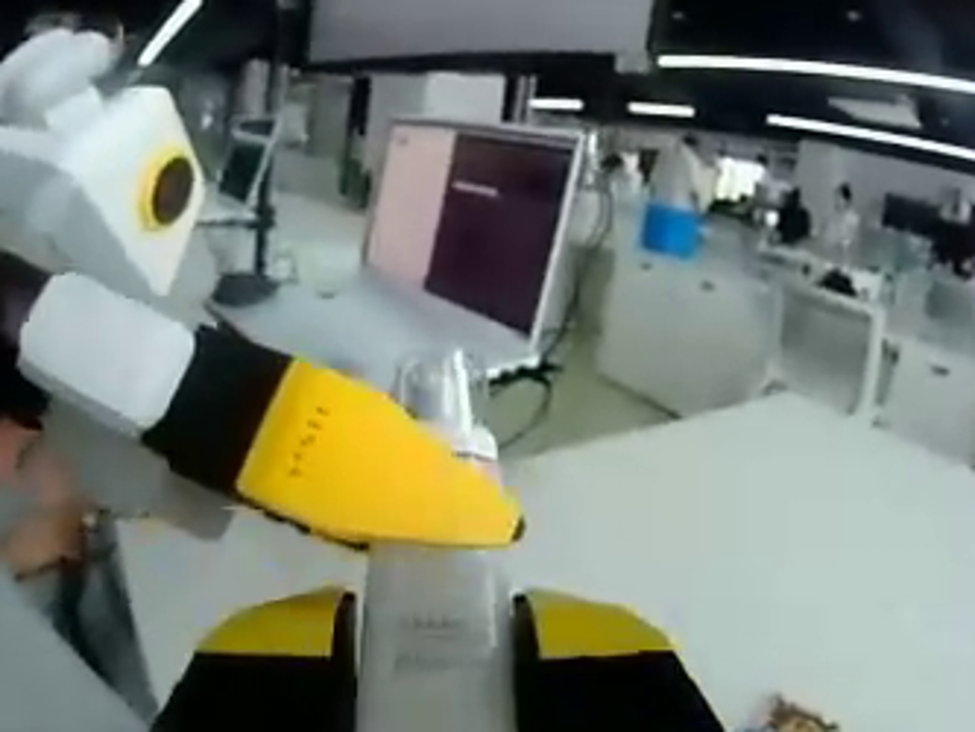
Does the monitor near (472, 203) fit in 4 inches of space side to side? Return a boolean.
False

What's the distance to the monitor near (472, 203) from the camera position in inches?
Roughly 28.9 inches

